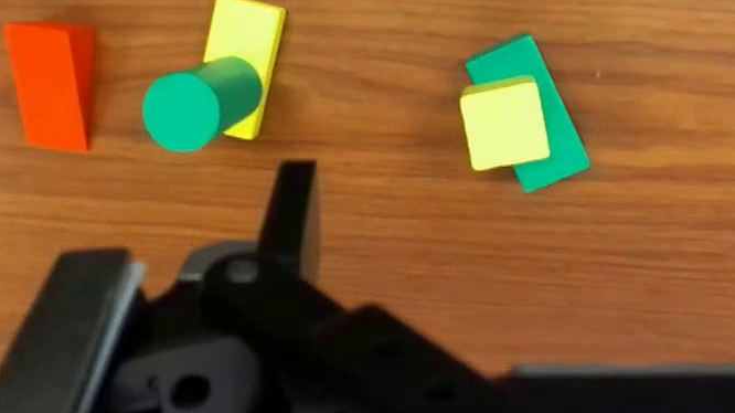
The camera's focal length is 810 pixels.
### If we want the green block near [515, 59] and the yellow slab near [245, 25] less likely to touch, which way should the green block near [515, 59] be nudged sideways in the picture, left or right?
right

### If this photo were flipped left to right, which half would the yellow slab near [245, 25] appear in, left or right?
right

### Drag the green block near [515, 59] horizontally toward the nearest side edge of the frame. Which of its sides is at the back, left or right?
left

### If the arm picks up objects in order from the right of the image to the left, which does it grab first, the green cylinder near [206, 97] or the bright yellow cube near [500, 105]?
the bright yellow cube

